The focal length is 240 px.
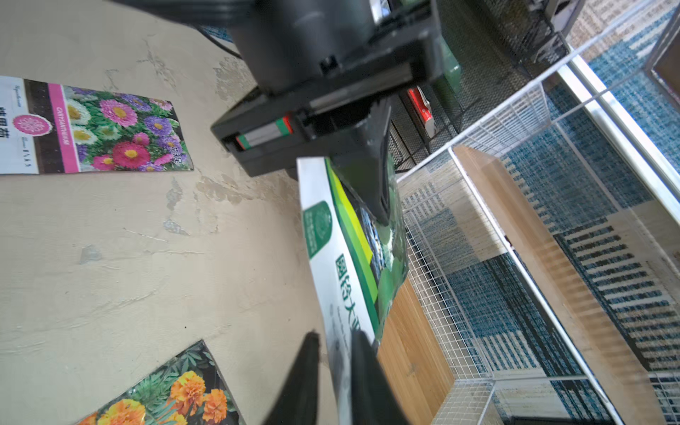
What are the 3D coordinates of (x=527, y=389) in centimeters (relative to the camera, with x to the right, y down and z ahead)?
(39.8, 34.7, 49.6)

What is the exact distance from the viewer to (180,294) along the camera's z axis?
9.82 inches

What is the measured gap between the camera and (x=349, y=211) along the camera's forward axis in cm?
11.1

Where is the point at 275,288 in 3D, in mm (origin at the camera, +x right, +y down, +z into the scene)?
(-80, 96, 318)

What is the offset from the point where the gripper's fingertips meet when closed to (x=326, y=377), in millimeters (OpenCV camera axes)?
(-13, 149, 213)

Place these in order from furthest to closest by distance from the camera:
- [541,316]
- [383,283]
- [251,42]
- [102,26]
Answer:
1. [541,316]
2. [102,26]
3. [383,283]
4. [251,42]

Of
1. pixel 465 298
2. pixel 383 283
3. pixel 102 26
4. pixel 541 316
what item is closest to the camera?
pixel 383 283

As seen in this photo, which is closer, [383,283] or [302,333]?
[383,283]

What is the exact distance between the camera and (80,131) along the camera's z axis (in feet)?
0.85

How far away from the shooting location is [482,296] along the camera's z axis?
0.53 m

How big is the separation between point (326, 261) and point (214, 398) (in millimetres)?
236

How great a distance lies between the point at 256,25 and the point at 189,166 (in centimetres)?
29.9

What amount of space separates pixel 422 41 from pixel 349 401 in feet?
0.34

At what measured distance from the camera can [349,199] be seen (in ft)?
0.37

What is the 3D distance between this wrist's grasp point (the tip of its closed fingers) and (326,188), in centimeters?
5.9

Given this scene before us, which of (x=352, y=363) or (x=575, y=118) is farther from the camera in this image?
(x=575, y=118)

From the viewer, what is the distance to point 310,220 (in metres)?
0.08

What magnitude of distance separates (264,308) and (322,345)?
9.4 centimetres

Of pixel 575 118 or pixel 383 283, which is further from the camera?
pixel 575 118

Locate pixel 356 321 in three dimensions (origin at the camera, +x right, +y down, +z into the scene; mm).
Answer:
(8, 43, 99)

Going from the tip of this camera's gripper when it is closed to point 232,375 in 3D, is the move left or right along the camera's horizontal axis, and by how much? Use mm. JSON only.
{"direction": "left", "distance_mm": 108}

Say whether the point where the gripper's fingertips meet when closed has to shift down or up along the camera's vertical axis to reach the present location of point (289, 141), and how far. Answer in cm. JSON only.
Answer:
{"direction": "up", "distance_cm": 7.6}

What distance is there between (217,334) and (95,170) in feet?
0.68

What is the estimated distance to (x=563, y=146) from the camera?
415mm

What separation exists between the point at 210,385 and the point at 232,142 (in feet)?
0.78

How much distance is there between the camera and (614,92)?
1.193ft

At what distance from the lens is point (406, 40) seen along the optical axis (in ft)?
0.23
